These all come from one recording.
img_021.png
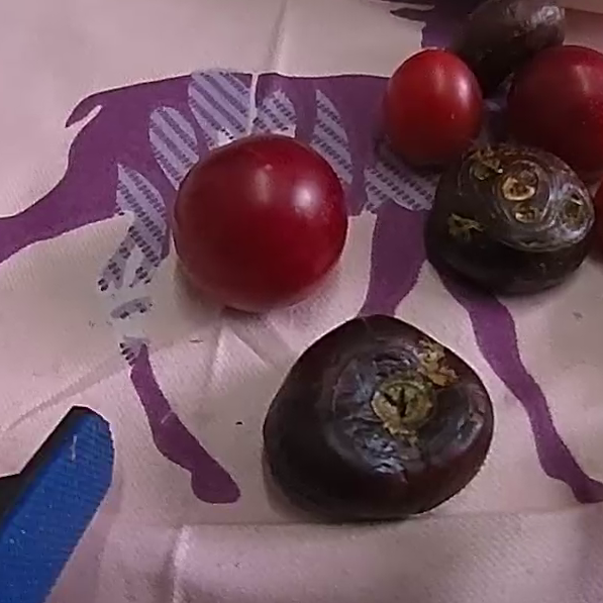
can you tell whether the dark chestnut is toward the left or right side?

right

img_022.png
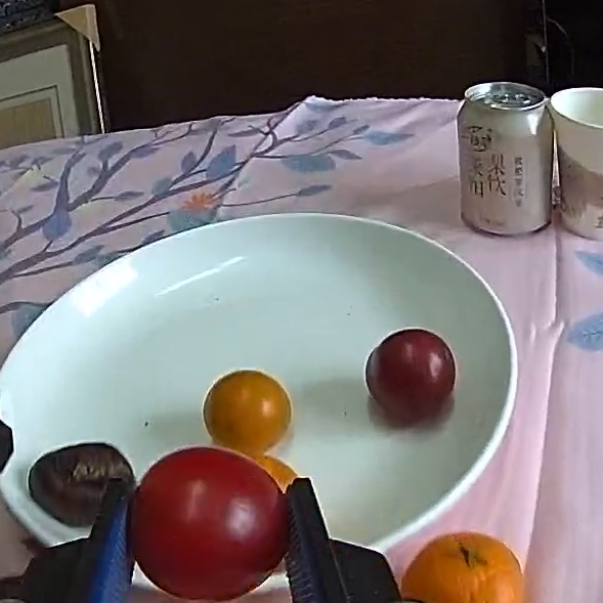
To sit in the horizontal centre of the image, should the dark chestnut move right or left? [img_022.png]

right

